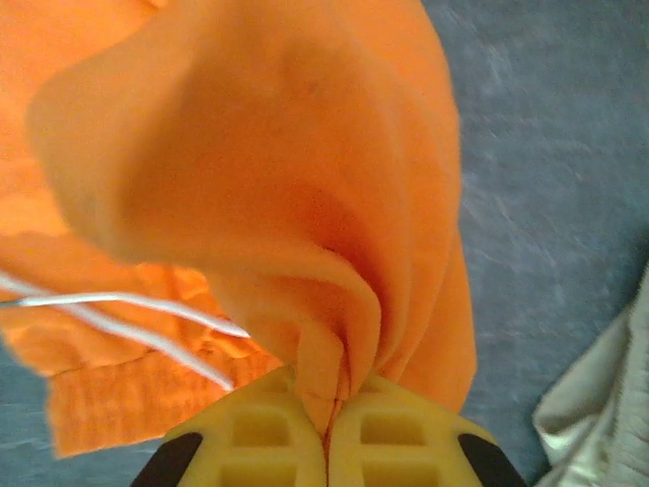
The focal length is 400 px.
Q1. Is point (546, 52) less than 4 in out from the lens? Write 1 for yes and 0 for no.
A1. 0

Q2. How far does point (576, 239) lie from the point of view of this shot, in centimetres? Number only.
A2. 22.4

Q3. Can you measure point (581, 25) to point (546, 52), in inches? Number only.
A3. 1.0

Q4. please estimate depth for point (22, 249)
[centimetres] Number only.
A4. 20.6

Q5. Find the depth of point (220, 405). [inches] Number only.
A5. 2.9

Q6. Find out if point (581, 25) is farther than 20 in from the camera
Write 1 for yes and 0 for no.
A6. 0

